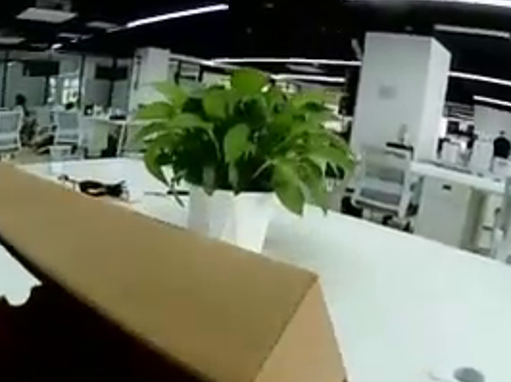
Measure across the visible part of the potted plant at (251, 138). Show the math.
True size ≈ 28.6 cm
Opposite edges: (180, 186), (319, 94)
Size in pixels = sqrt((319 - 180)^2 + (186 - 94)^2) = 167 px
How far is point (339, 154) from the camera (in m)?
0.67
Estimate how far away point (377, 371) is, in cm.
43.7
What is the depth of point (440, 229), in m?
3.08
